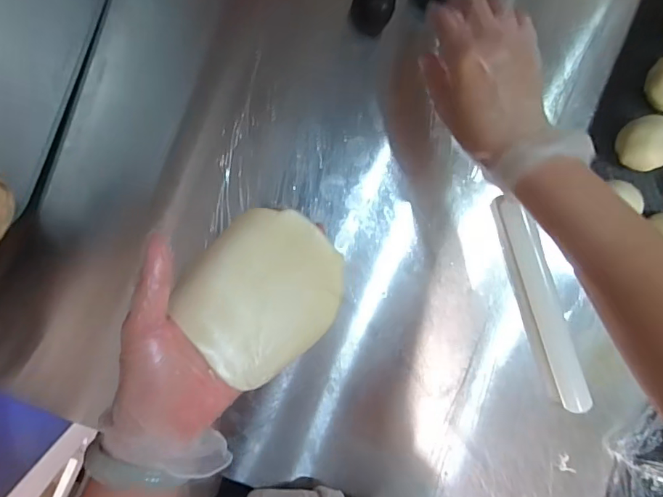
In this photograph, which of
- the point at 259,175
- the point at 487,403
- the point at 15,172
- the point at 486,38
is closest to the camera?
the point at 486,38

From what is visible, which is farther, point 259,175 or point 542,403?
point 542,403

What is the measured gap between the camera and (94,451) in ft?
0.935

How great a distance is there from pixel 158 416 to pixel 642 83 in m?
0.531

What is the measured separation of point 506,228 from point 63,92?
42.7cm

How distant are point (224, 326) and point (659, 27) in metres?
0.511

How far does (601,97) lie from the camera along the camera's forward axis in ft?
1.619

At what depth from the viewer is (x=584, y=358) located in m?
0.522

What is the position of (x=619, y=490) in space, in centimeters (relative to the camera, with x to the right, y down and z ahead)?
(29.6, 25.0, 50.9)

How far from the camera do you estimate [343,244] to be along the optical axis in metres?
0.460

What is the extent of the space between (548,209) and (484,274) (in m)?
0.184

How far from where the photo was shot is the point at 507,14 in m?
0.342

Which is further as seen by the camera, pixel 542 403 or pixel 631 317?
pixel 542 403

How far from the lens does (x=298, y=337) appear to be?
316 mm

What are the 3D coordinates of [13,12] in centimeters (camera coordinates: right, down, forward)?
(-20.1, -14.9, 29.4)

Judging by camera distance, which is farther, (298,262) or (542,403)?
(542,403)

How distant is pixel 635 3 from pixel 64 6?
0.530 meters

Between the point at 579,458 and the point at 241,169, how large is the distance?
456mm

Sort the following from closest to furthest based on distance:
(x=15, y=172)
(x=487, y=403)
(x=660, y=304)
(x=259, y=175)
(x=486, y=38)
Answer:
(x=660, y=304)
(x=486, y=38)
(x=15, y=172)
(x=259, y=175)
(x=487, y=403)

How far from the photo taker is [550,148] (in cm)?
31.6

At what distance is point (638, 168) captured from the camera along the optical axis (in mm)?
470

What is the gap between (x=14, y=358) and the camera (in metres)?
0.583

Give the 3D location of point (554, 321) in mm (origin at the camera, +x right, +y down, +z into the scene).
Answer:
(218, 71, 478)
